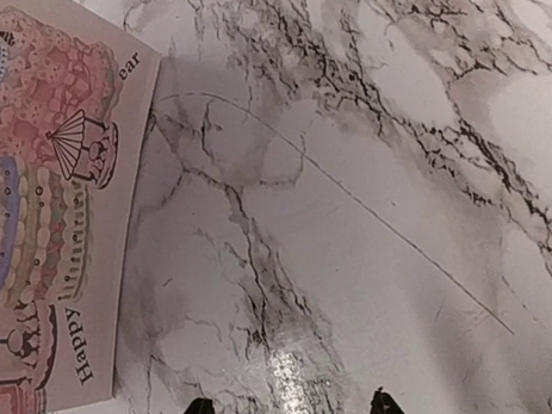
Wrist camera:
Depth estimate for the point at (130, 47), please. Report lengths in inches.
It's 8 inches away.
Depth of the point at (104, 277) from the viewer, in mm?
That's 207 millimetres.
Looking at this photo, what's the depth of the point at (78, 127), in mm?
It's roughly 187 millimetres from the lens.
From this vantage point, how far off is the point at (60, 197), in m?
About 0.18 metres from the camera.
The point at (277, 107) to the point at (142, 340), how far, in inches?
My estimate is 6 inches.
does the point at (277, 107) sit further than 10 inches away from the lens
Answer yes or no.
no
